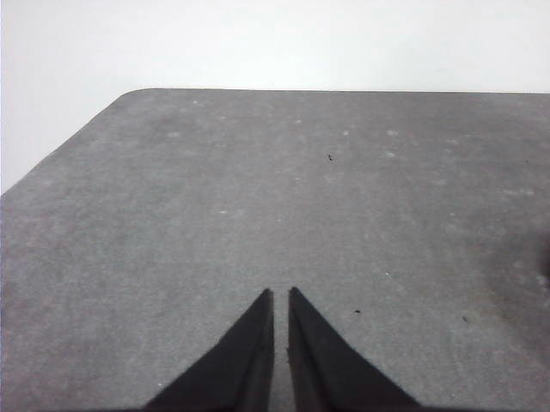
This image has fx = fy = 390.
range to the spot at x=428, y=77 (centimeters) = 71
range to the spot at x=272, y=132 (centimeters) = 55
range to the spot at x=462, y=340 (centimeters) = 25
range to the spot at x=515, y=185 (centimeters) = 43
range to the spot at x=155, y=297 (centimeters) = 29
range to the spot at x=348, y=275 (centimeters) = 31
